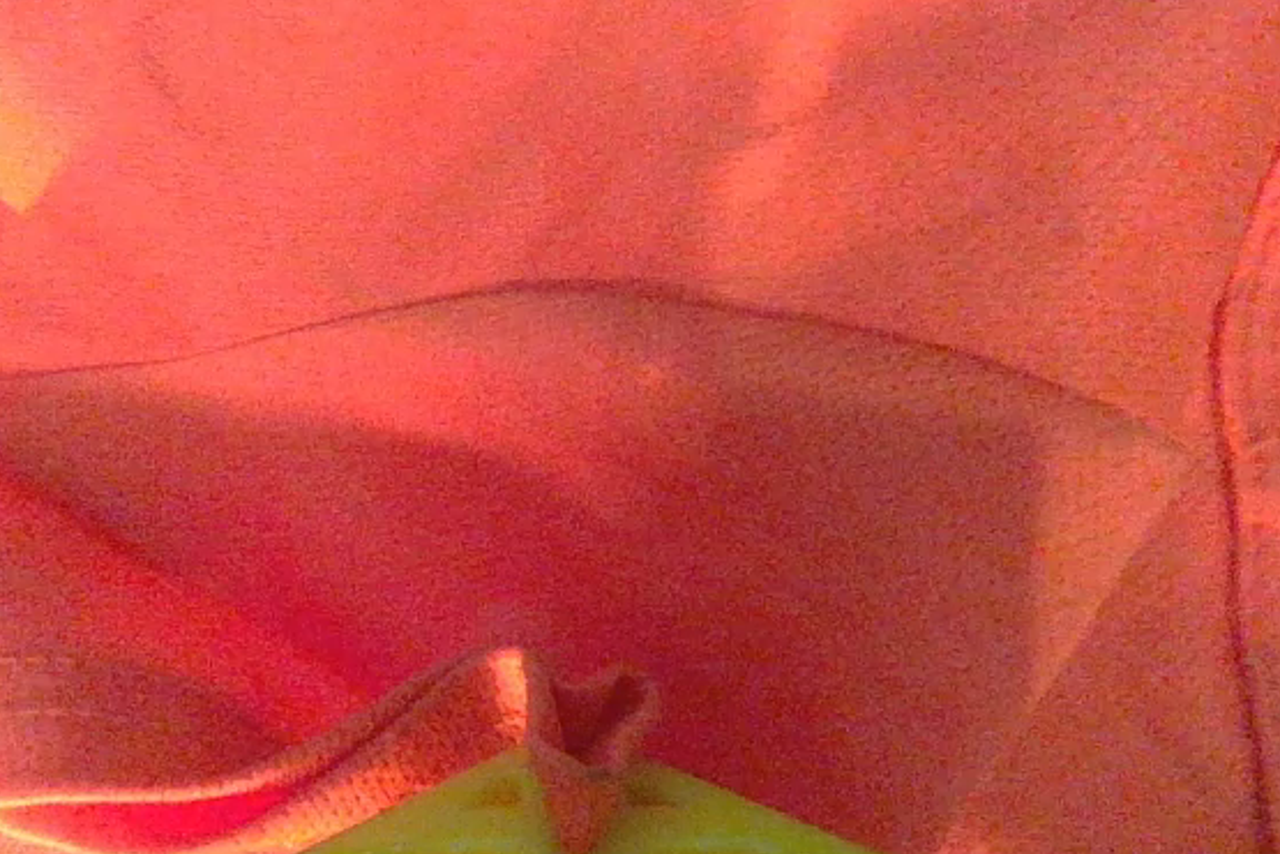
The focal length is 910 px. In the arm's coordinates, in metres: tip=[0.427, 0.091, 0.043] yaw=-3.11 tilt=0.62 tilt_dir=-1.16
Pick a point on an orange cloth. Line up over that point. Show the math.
Orange cloth: at (455, 310)
Where the gripper would land: (632, 745)
Gap right in the picture ~ -0.022 m
Gap up in the picture ~ 0.060 m
Picture right, in the arm's axes = (cos(yaw), sin(yaw)) = (cos(-3.11), sin(-3.11)) = (-1.000, -0.032)
Picture up, in the arm's axes = (-sin(yaw), cos(yaw)) = (0.032, -1.000)
Move = gap right * picture right + gap up * picture up = -0.022 * (-1.000, -0.032) + 0.060 * (0.032, -1.000) = (0.024, -0.059) m
Target = tip + move = (0.427, 0.091) + (0.024, -0.059) = (0.451, 0.032) m
Length of the move = sqrt(0.024**2 + (-0.059)**2) = 0.064 m
Lined up before the move (within 0.02 m)? 0.064 >= 0.02, so no
